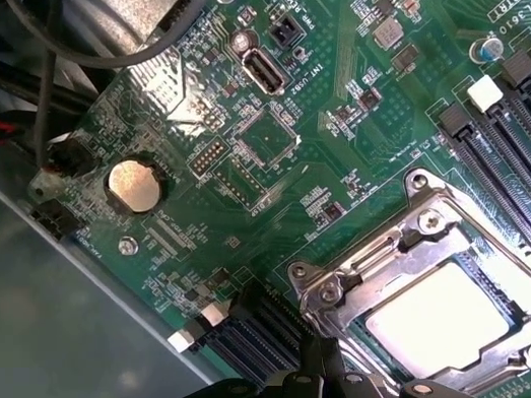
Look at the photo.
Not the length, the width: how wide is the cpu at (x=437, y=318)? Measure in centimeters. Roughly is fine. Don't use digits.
Four centimetres.

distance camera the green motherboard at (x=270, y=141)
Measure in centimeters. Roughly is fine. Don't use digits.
Fourteen centimetres.

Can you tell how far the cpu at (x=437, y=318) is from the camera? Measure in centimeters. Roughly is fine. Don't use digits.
Fifteen centimetres.

